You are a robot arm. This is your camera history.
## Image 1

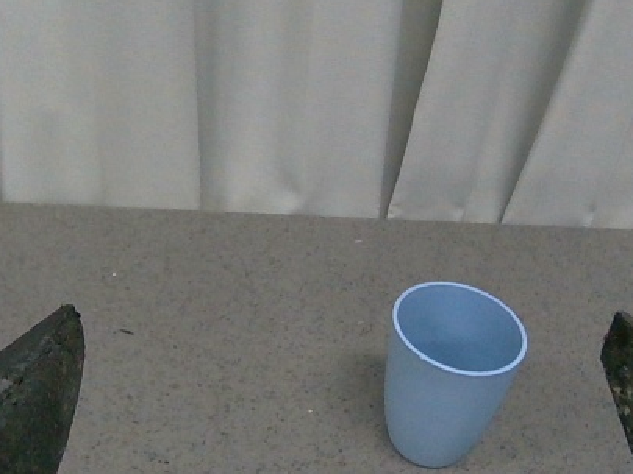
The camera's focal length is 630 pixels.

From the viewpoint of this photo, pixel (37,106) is 585 millimeters away.
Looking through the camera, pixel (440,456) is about 403 millimeters away.
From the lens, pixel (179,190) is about 642 millimeters away.
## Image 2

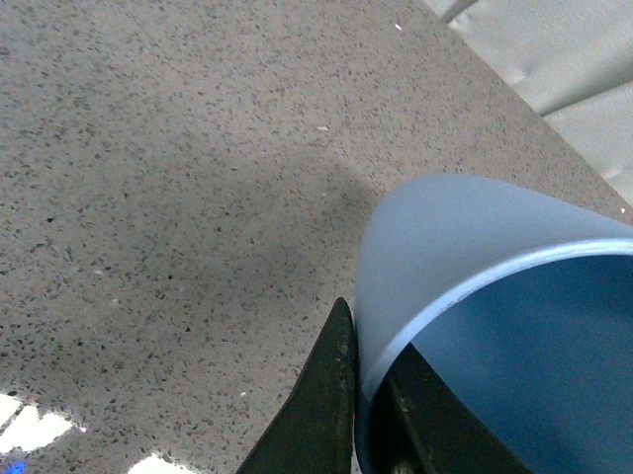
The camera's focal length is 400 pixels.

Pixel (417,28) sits 305 millimeters from the camera.
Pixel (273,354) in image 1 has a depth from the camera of 487 millimeters.
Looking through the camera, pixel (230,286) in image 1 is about 551 millimeters away.
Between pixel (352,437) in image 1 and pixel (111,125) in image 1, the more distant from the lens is pixel (111,125) in image 1.
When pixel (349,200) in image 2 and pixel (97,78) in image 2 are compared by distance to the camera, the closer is pixel (97,78) in image 2.
